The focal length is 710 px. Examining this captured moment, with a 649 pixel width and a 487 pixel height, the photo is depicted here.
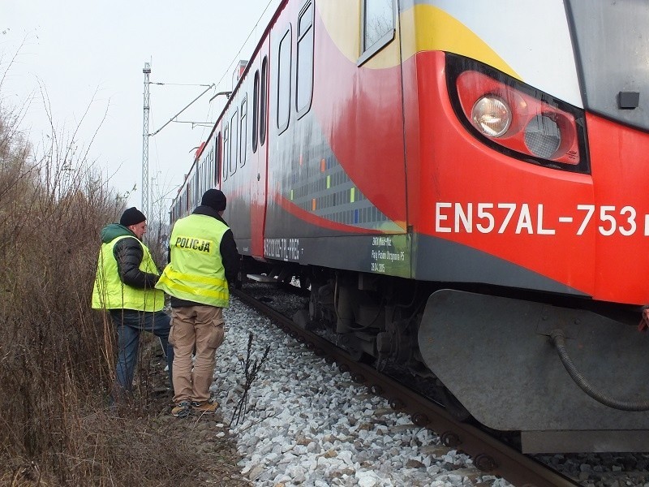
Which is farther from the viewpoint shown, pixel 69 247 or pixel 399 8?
pixel 69 247

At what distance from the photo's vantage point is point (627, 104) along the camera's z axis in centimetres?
274

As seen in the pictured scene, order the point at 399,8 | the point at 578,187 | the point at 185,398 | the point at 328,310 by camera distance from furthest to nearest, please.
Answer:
the point at 328,310, the point at 185,398, the point at 399,8, the point at 578,187

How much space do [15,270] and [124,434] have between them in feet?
8.86

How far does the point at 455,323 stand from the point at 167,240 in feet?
27.0

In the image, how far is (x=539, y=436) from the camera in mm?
3133

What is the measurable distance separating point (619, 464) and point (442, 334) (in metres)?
1.29

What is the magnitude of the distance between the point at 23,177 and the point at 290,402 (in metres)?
2.89

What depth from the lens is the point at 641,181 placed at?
2.72 meters

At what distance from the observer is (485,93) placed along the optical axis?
2.80 metres

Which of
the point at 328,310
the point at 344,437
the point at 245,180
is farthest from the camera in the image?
the point at 245,180

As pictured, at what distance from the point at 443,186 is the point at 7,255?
14.4 feet

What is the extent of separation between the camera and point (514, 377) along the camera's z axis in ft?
10.2

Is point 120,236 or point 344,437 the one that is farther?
point 120,236

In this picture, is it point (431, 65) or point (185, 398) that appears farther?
point (185, 398)

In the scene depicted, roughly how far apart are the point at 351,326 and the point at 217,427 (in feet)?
3.88

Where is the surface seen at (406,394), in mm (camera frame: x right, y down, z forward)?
(557, 1017, 4801)

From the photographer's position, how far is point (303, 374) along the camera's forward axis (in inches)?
234

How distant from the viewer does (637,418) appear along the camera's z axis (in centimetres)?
317

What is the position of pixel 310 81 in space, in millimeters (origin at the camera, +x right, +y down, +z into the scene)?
(-102, -1159, 5086)

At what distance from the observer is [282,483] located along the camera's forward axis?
136 inches

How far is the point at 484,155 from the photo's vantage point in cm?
277

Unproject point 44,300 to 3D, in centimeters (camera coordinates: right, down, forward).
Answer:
(-183, 37, 464)
